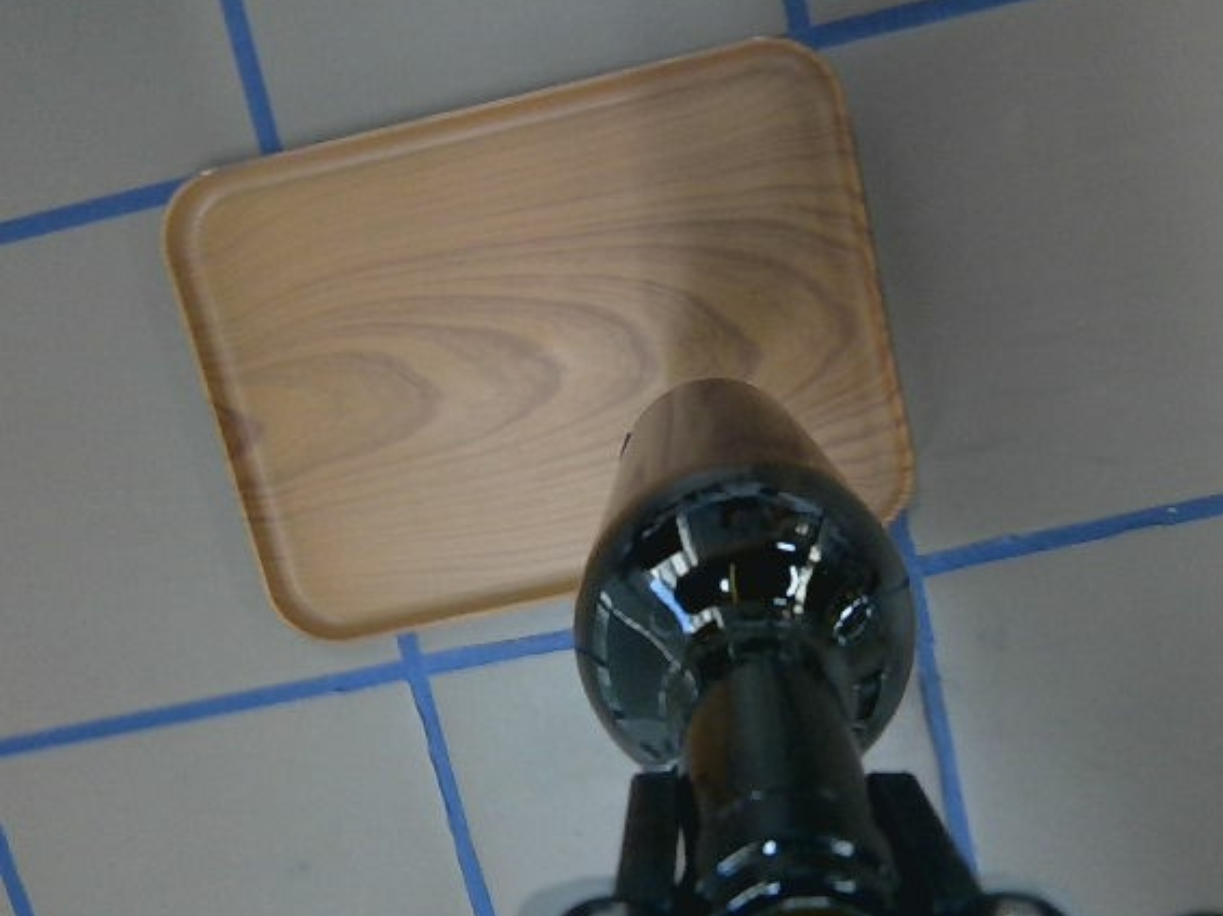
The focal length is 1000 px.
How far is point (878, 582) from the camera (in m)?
0.210
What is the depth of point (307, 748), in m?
0.497
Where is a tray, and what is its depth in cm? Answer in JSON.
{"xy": [439, 310], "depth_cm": 45.6}
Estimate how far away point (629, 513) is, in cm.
21.7
